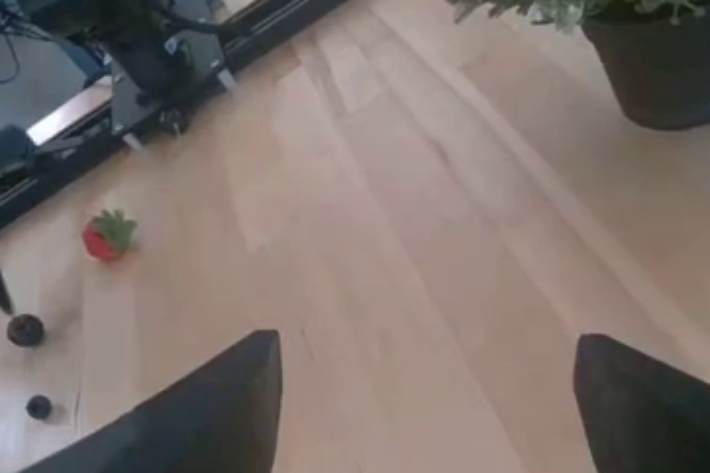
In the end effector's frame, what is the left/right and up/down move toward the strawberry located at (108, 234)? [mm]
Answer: left: 211 millimetres; down: 87 millimetres
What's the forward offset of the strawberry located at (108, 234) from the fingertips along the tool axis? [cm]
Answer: 37.3 centimetres
